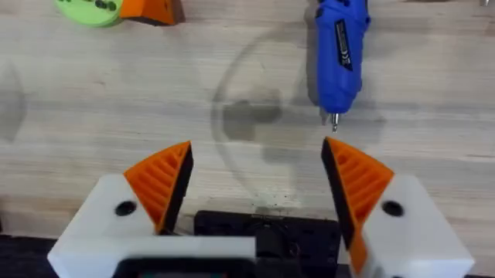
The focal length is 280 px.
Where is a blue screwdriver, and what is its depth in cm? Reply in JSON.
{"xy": [343, 16], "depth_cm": 28.0}
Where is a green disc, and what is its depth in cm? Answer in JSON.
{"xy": [90, 15], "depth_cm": 31.3}
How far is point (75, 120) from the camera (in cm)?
36.8
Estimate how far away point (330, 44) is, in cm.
29.0
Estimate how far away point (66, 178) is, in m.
0.393
